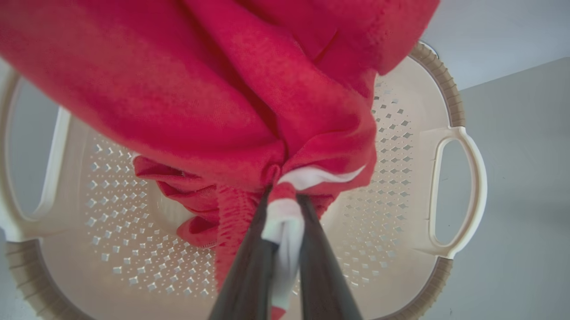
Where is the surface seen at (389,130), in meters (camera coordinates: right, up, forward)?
(0.102, 0.024, 0.212)

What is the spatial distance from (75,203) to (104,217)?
0.091 ft

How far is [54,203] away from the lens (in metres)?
0.133

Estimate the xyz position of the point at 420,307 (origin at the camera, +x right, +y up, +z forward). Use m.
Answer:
(0.100, -0.113, 0.157)

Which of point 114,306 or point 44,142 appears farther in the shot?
point 44,142

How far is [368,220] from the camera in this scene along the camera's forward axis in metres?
0.227

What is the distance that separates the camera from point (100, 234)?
166 millimetres

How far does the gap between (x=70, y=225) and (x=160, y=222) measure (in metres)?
0.074

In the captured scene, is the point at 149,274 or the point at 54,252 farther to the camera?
the point at 149,274

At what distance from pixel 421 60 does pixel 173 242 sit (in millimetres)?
265

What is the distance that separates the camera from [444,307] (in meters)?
0.369

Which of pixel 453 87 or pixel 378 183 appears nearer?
pixel 453 87

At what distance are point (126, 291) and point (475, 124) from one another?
0.582 metres

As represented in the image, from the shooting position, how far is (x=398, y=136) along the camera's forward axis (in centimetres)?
20.6

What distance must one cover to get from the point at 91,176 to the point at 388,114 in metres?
0.259

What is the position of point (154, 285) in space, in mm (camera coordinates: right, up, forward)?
(-106, -105, 171)

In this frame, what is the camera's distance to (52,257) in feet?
0.411

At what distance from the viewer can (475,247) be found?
0.403 m

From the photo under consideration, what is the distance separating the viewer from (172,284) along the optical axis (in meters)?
0.178

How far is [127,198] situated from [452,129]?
28.1 cm

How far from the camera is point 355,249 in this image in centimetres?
22.4
